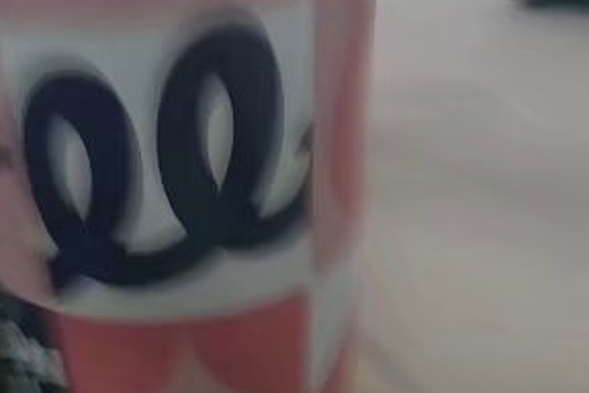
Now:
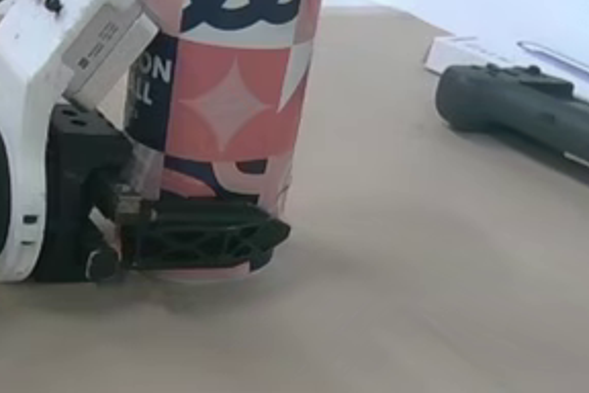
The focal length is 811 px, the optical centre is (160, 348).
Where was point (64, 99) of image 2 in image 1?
moved
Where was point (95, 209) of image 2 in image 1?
moved
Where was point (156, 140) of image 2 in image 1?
moved
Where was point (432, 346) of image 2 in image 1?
[477, 202]
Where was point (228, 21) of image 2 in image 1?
moved
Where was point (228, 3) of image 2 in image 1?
moved
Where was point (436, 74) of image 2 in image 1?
out of view
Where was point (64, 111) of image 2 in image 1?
moved
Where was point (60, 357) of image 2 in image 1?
hidden
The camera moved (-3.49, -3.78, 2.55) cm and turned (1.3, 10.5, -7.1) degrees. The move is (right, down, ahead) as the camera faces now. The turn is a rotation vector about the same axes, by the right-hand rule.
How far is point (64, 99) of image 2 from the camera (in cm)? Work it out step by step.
Match in image 1: it moved, so can't triangulate
Depth ≈ 28.7 cm
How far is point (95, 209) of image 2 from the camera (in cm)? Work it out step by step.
Match in image 1: it moved, so can't triangulate
Depth ≈ 29.9 cm
